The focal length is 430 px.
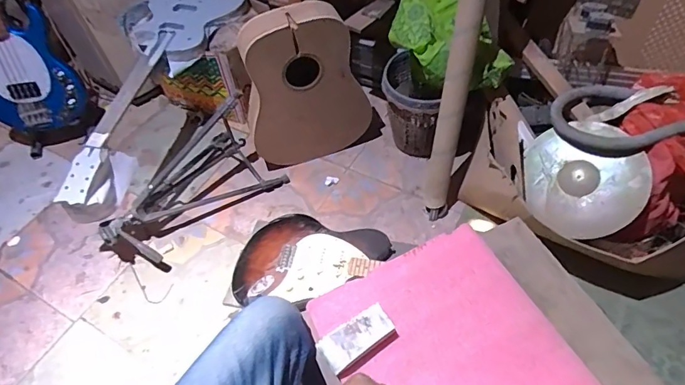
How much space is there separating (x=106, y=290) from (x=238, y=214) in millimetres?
421

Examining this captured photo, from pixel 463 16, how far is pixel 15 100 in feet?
4.702

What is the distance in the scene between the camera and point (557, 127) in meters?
1.108

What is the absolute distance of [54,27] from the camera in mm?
1662

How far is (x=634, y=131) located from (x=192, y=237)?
1229mm

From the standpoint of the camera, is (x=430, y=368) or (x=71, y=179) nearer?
(x=430, y=368)

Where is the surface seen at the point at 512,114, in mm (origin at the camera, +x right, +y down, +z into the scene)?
(461, -211, 1176)

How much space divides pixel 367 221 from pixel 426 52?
49.8cm

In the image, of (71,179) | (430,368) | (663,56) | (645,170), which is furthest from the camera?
(663,56)

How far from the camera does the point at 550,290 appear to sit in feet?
2.424

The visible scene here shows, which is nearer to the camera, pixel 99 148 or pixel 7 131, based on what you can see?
pixel 99 148

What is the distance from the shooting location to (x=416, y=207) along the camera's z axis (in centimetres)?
133.6

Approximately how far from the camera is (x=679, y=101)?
1.127 m

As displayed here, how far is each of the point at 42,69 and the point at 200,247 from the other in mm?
782

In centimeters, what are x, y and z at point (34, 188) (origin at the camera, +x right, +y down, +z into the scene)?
(-101.9, -1.4, 144.0)

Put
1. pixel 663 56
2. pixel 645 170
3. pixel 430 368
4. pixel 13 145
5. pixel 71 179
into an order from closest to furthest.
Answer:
pixel 430 368, pixel 645 170, pixel 71 179, pixel 663 56, pixel 13 145

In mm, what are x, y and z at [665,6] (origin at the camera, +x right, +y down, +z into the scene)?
(892, -513, 1200)

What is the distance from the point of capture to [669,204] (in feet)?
3.448

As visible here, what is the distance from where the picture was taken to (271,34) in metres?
1.107

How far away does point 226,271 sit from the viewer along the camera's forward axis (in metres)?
1.244

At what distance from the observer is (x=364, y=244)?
4.063 ft

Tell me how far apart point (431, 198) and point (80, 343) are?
1.049 metres

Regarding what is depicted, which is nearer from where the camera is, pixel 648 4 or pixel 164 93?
pixel 648 4
